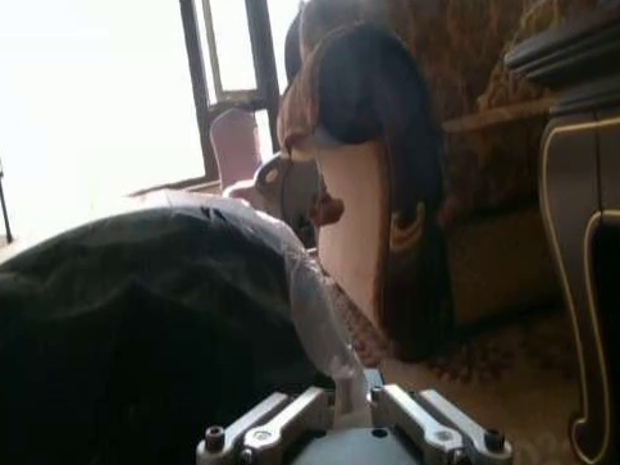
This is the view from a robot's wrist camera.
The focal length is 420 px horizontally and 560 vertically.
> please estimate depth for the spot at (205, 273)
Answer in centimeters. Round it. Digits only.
23
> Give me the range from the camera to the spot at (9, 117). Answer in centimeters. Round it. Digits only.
301
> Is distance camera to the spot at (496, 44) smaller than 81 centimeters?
No.
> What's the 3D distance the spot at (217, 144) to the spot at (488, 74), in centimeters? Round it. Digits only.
219
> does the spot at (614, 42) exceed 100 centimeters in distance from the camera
No.
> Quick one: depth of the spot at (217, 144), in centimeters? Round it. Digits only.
329
